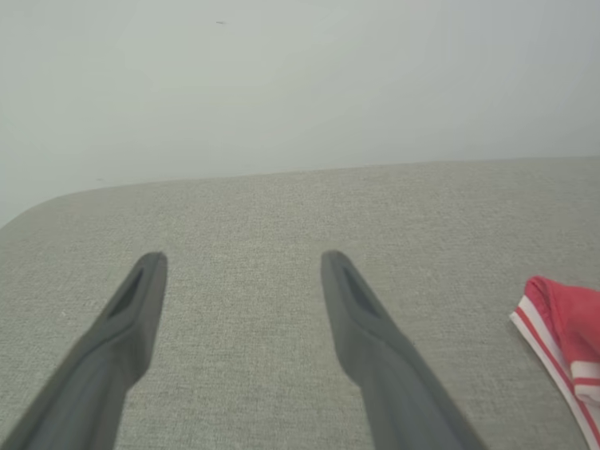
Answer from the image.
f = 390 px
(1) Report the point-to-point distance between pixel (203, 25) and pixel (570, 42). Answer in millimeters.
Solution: Roughly 521 mm.
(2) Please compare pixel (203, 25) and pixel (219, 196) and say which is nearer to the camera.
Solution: Pixel (219, 196).
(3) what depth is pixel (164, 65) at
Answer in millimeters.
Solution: Roughly 598 mm.
